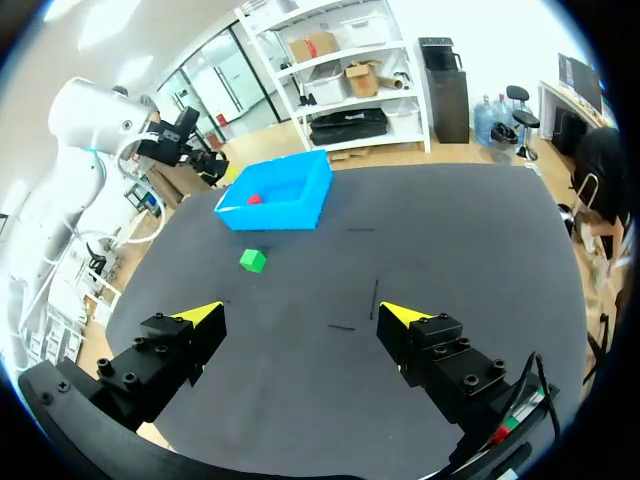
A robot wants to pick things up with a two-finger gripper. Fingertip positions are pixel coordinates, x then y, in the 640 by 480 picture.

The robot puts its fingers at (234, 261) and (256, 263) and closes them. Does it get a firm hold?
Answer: No

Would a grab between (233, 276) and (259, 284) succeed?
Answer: No

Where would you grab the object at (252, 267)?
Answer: [[251, 279], [258, 248]]

